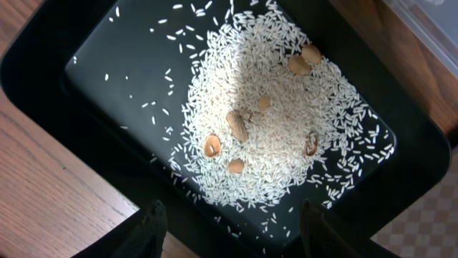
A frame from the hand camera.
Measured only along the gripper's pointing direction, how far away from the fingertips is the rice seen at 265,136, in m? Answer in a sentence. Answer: The gripper's remaining advance to be level with the rice seen at 265,136 is 0.100 m.
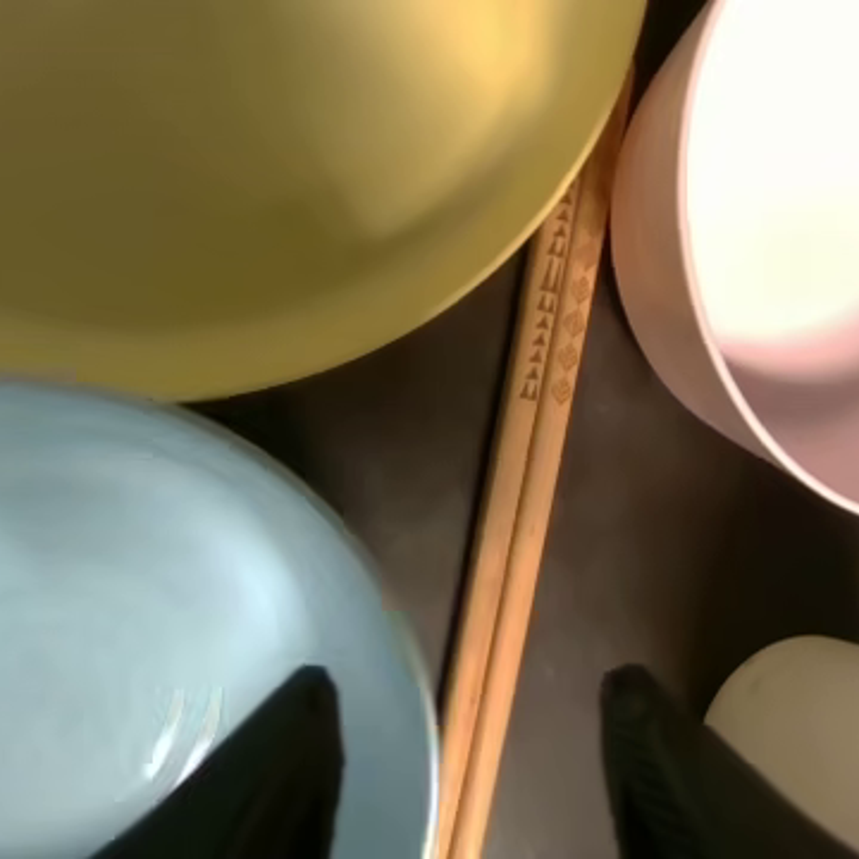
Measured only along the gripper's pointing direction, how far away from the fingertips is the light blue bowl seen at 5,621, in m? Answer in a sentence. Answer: The gripper's remaining advance to be level with the light blue bowl seen at 5,621 is 0.038 m.
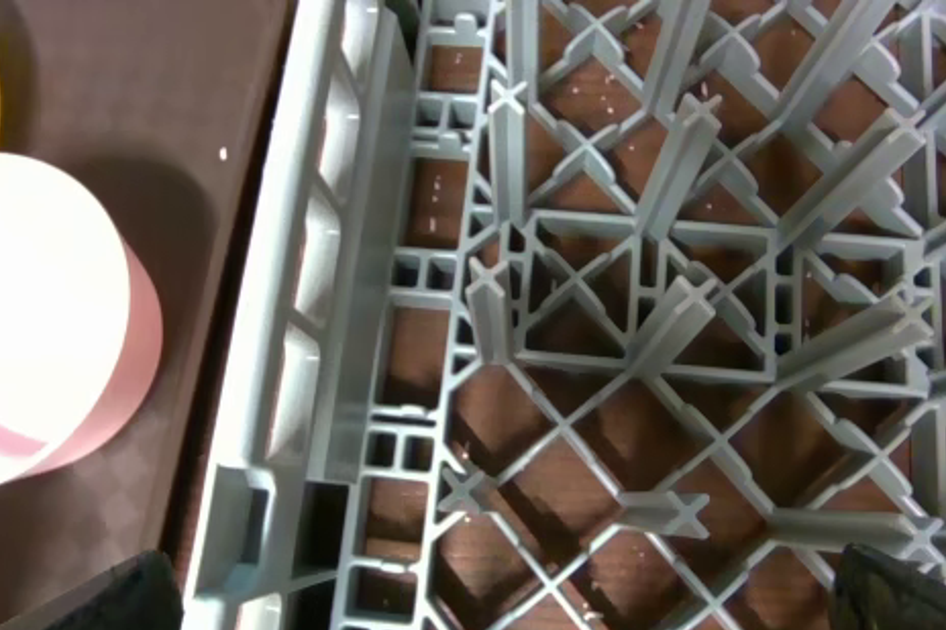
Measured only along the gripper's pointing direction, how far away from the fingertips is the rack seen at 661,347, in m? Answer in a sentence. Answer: The gripper's remaining advance to be level with the rack seen at 661,347 is 0.111 m.
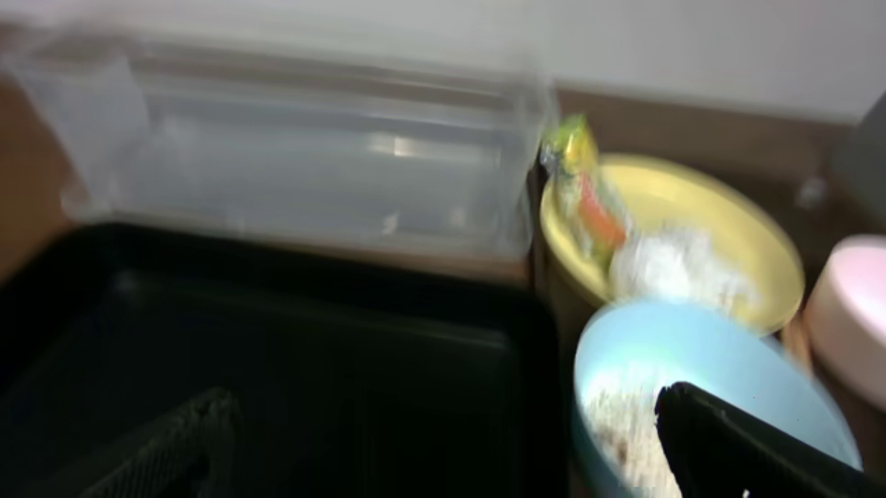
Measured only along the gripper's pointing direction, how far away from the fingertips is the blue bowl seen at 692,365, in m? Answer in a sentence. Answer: The gripper's remaining advance to be level with the blue bowl seen at 692,365 is 0.134 m.
